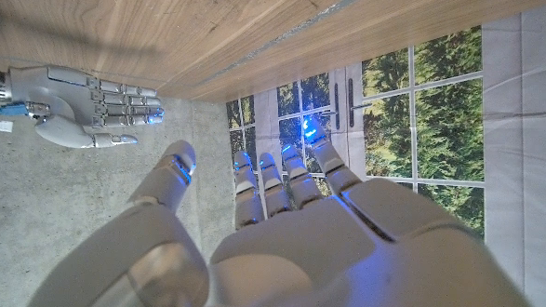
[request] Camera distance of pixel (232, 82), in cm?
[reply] ~70.2 cm
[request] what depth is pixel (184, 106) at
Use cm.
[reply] ~92.7 cm
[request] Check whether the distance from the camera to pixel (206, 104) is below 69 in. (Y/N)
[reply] Y
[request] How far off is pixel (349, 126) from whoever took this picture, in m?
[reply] ~0.594 m
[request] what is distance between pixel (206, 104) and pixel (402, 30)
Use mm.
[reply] ~818 mm
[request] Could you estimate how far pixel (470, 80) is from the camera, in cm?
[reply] ~41.0 cm
